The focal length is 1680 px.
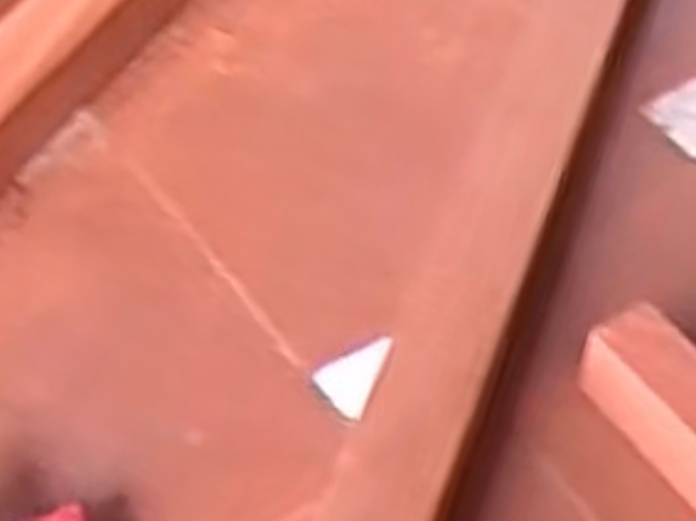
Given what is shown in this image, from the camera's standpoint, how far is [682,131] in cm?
109.6

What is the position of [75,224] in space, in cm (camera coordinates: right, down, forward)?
(-16.6, -2.2, 102.7)

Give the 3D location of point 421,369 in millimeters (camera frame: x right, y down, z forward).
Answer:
(39, 57, 886)

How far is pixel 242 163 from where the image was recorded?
3.479ft

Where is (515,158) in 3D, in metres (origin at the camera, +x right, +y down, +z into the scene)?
(0.101, -0.062, 1.015)

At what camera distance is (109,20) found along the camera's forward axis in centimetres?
113.2

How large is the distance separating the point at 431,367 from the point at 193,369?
150 mm

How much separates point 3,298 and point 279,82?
24.5 cm

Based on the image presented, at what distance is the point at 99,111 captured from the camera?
43.59 inches

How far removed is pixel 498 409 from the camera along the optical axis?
3.114 ft

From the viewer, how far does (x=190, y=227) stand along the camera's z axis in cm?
102.6

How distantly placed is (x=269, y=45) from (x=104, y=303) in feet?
0.813

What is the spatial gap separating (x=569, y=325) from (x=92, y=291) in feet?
0.921

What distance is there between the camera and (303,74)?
1.120 metres

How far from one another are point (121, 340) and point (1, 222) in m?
0.120

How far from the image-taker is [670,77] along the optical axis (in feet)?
3.732

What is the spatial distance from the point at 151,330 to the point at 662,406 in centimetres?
29.5

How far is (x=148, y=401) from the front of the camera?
946mm
